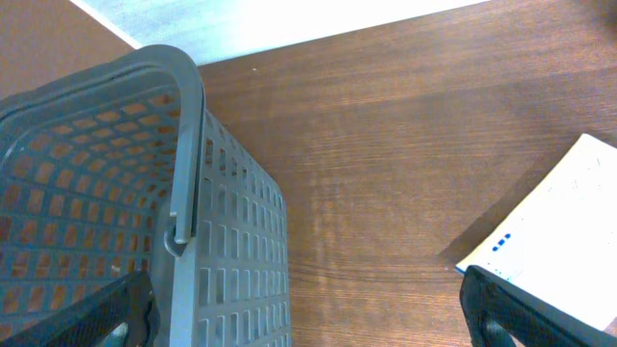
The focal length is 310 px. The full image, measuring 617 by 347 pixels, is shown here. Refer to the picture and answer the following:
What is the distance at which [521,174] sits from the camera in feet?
1.298

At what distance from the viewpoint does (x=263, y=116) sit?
56.8 cm

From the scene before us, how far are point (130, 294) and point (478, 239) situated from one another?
405 millimetres

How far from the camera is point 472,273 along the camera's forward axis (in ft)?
0.294

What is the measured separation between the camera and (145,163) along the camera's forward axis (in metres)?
0.477

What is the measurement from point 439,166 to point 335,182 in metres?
0.149

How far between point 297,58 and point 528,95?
1.230ft

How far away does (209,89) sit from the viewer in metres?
0.637

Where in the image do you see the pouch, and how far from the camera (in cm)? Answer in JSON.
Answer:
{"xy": [569, 231], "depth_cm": 35.9}

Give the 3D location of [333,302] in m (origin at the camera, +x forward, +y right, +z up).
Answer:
(0.428, 0.031, -0.175)

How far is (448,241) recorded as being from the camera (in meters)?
0.401

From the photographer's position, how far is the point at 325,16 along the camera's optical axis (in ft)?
1.761

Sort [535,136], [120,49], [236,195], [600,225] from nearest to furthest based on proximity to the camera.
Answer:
[236,195], [600,225], [535,136], [120,49]

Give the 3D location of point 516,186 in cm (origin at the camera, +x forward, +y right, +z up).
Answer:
(39.4, 26.1, -1.5)

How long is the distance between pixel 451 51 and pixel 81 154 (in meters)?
0.544

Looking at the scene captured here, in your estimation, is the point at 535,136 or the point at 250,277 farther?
the point at 535,136

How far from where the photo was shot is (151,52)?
26.2 cm

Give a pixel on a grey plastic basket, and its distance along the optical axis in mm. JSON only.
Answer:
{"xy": [117, 194], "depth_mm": 470}

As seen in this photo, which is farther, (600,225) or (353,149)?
(353,149)
